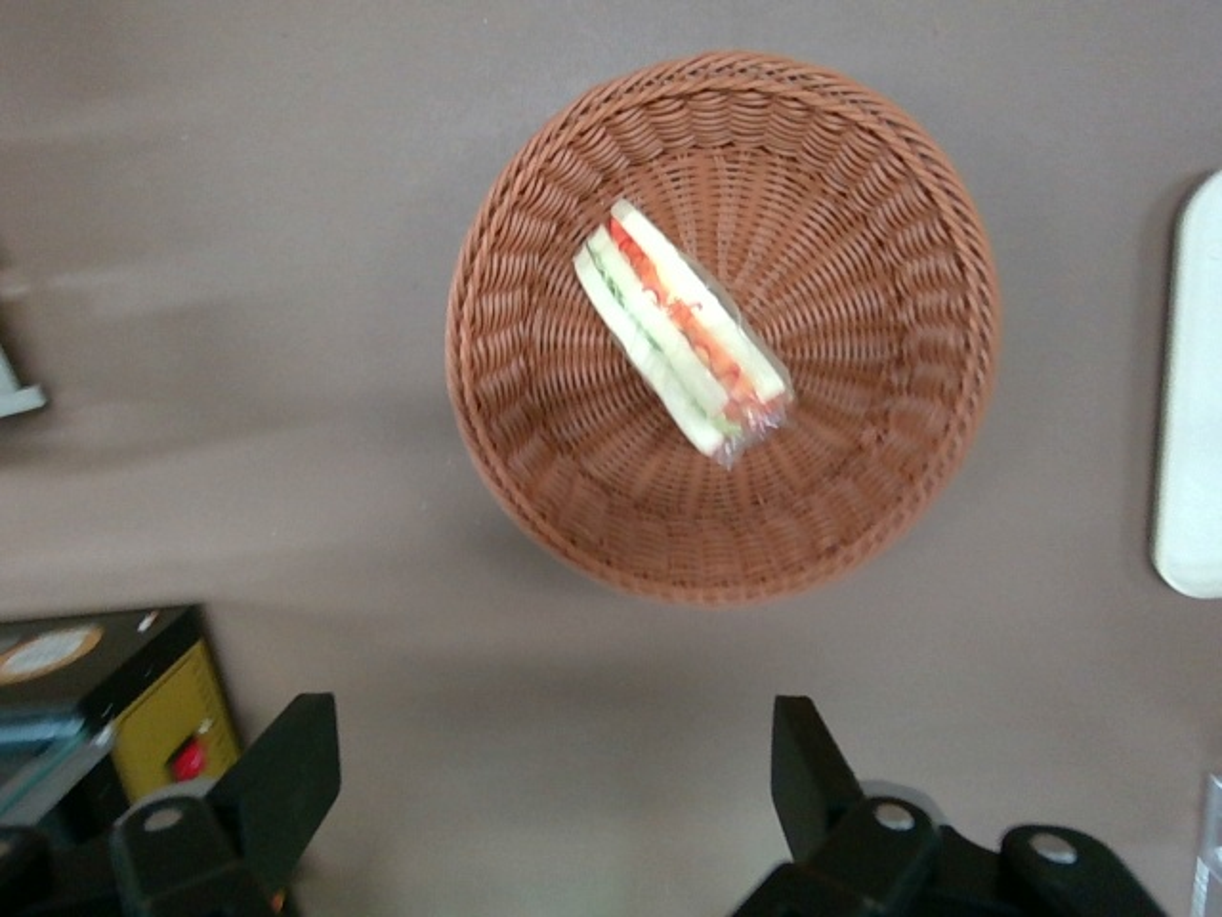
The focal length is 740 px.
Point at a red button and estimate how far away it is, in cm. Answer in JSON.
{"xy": [188, 767], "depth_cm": 47.9}
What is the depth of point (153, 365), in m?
0.46
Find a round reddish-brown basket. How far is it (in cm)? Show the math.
Position in the image: (860, 251)
Edges: (447, 328), (997, 328)
Size in the image = 997 - 447 = 550 px
Physical size ≈ 28.9 cm
Depth = focal length * physical size / size in the image = 740 * 28.9 / 550 = 38.9 cm
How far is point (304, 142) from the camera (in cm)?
42.2
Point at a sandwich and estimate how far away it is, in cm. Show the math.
Position in the image: (678, 329)
Edges: (633, 364), (723, 293)
Size in the image = sqrt((723 - 633)^2 + (364 - 293)^2) = 115 px
Physical size ≈ 5.4 cm
Depth = focal length * physical size / size in the image = 740 * 5.4 / 115 = 34.7 cm
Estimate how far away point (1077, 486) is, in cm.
47.0
